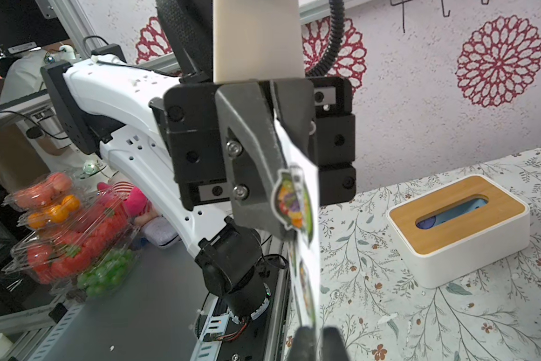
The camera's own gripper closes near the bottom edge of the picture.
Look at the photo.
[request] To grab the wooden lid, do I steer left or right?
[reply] right
